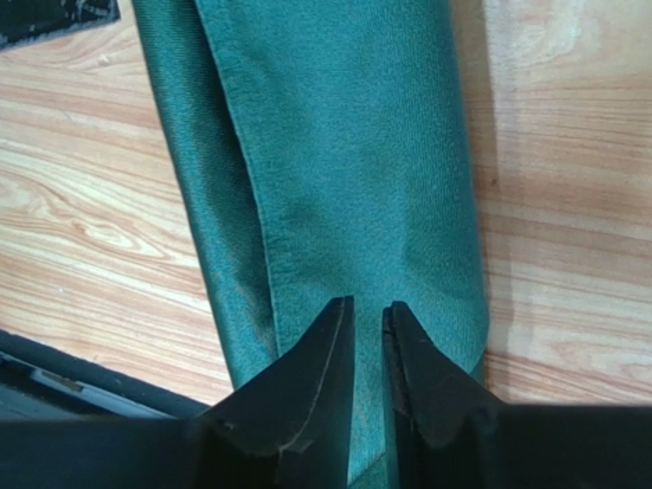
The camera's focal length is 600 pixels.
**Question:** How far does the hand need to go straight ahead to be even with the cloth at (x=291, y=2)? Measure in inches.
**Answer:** Approximately 2.5 inches

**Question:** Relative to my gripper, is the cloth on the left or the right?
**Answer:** Left

